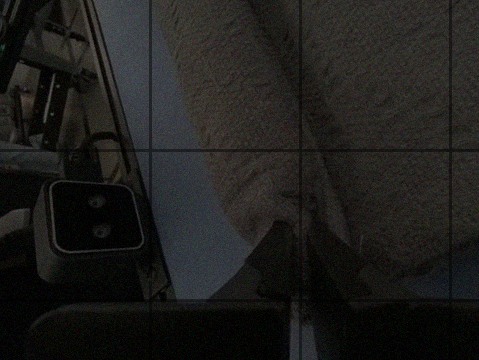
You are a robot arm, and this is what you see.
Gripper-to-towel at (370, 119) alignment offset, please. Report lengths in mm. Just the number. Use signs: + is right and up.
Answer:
(31, 35)
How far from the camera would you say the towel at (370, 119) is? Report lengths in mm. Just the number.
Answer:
122
